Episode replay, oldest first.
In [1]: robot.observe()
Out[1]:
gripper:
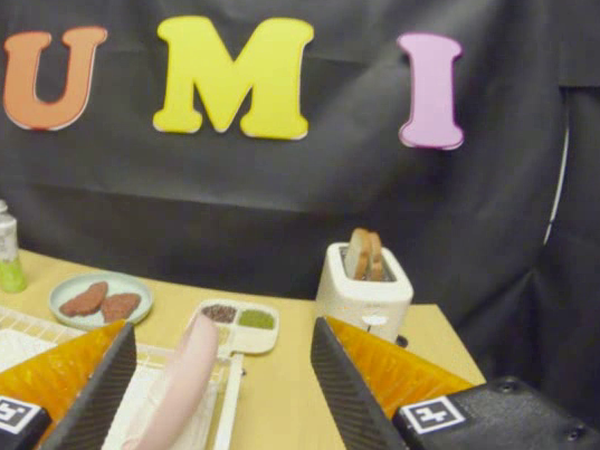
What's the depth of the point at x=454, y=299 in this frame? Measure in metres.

0.945

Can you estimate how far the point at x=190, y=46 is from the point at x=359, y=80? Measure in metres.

0.398

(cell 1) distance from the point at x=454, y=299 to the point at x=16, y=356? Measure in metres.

1.022

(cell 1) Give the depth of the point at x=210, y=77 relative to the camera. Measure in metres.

0.721

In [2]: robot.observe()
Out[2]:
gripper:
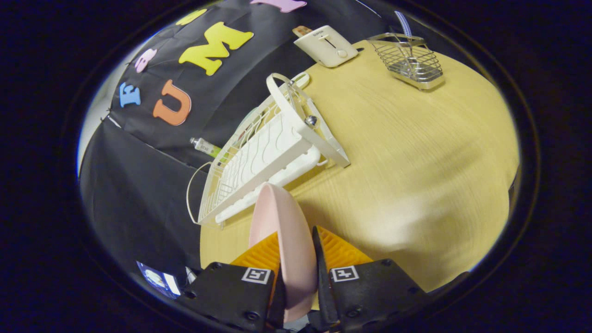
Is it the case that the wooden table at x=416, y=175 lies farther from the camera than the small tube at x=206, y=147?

No.

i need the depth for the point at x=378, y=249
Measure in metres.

0.110

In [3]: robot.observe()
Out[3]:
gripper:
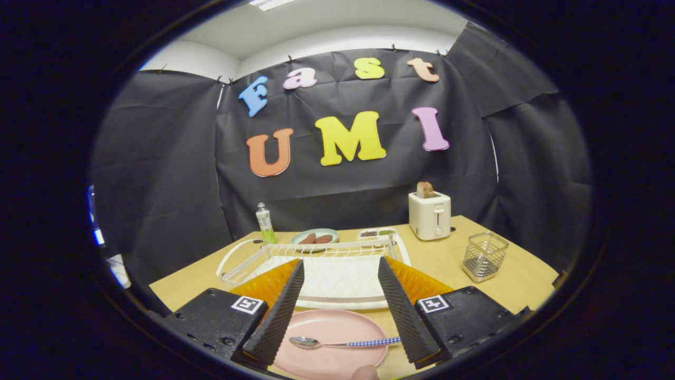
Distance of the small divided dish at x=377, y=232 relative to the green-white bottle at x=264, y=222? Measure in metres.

0.475

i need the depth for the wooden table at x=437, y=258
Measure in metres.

0.402

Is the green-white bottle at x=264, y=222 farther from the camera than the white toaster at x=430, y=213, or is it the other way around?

green-white bottle

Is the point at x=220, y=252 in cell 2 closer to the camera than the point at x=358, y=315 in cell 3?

No.

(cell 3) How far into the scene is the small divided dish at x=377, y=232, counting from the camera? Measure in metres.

0.697

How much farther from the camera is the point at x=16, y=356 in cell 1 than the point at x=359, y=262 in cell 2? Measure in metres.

0.306

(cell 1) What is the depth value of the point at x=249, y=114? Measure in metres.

0.760

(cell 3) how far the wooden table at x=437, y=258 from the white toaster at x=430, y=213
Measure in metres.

0.182

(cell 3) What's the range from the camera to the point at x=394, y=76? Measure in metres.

0.799

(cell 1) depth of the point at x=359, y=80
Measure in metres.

0.757

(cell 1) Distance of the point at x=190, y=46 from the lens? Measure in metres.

0.688

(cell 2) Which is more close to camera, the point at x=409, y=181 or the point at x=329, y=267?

point at x=329, y=267

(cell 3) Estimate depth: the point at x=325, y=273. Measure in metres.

0.411

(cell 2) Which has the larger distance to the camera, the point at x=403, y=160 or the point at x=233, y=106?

point at x=233, y=106

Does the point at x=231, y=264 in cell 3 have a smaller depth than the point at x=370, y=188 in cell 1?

Yes.

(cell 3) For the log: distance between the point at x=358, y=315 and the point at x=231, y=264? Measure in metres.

0.520

